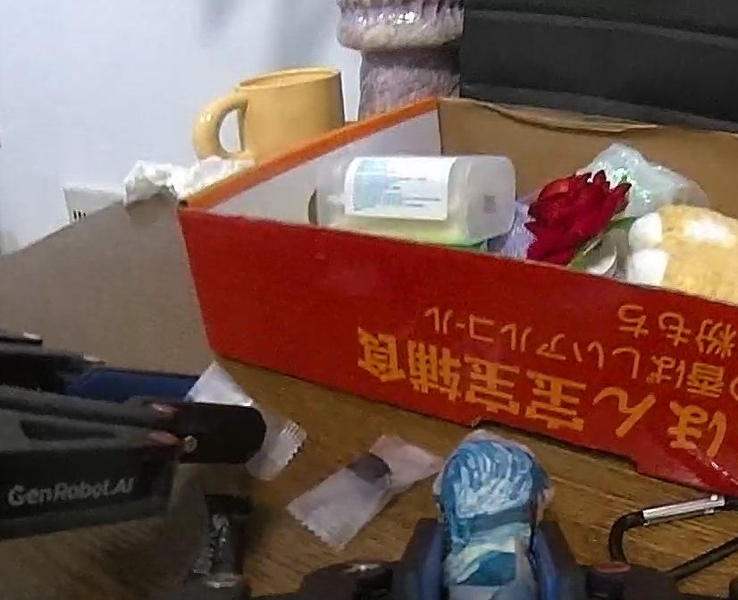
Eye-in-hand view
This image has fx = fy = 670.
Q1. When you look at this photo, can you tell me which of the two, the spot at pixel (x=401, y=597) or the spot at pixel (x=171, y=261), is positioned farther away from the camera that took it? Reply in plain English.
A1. The spot at pixel (x=171, y=261), by depth.

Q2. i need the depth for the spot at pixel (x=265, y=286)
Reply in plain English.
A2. I'd estimate 25.6 centimeters.

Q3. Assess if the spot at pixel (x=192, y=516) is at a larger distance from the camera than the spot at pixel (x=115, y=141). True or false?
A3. false

